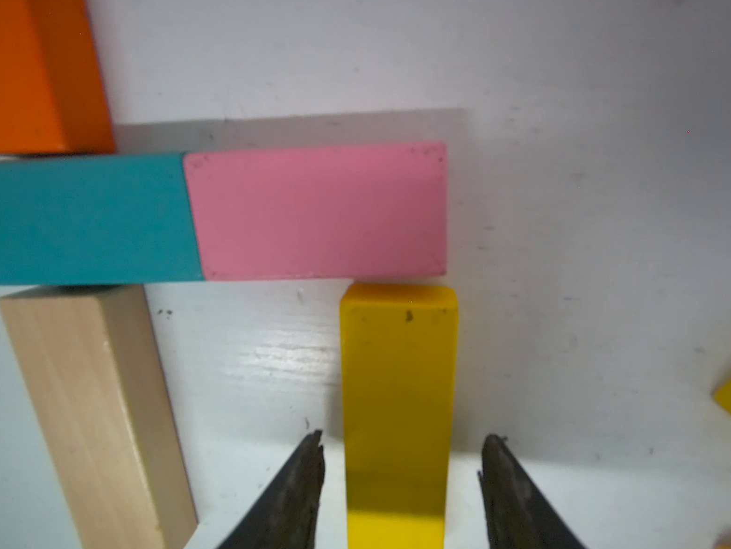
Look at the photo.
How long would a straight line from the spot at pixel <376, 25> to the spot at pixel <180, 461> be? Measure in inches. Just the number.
5.3
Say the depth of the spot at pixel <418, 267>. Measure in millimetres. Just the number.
73
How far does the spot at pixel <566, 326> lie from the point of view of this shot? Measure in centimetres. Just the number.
8.5
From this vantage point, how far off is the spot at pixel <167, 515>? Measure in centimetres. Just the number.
10.8
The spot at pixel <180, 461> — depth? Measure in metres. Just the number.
0.111
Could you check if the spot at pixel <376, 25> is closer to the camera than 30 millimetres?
no
